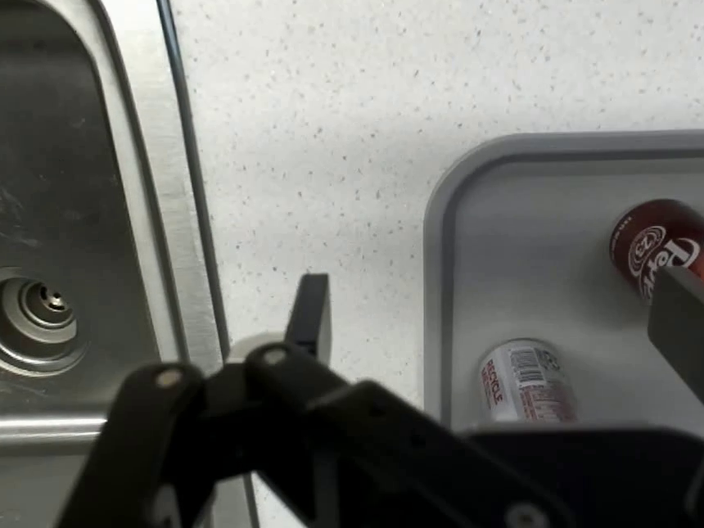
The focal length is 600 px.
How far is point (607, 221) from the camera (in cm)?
37.4
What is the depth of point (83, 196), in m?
0.488
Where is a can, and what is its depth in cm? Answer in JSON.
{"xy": [527, 391], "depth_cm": 35.7}
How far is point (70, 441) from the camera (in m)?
0.550
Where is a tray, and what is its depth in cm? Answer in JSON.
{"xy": [531, 197], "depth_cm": 36.8}
